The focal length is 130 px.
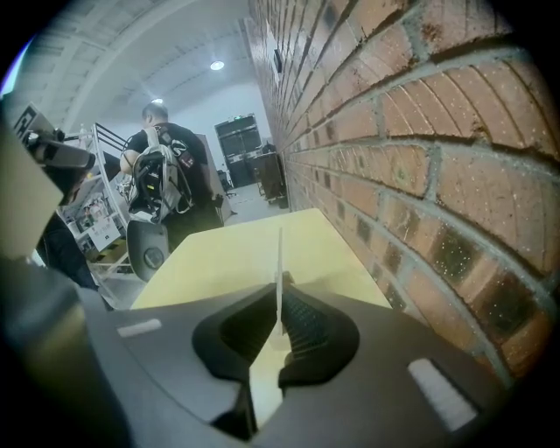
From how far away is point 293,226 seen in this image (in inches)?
17.49

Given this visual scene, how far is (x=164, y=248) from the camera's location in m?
0.710

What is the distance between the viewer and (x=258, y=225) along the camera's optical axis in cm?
50.6

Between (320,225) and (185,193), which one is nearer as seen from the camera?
(320,225)

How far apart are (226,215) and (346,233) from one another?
2.771 meters

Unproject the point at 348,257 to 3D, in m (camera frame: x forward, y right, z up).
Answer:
(0.270, 0.153, -0.090)

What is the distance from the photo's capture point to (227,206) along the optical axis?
9.289ft

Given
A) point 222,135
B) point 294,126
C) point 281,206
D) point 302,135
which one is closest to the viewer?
point 302,135

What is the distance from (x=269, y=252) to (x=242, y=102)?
5.673 m

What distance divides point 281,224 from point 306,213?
0.378 ft

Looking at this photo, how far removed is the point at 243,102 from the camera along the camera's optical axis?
12.616ft

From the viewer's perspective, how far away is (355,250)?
0.267m

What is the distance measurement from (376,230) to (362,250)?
7.2 cm

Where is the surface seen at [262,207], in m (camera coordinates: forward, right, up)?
(2.822, -0.387, 0.210)

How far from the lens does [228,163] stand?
479.9 cm

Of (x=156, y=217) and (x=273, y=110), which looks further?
(x=273, y=110)

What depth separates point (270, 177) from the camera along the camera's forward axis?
249.1cm
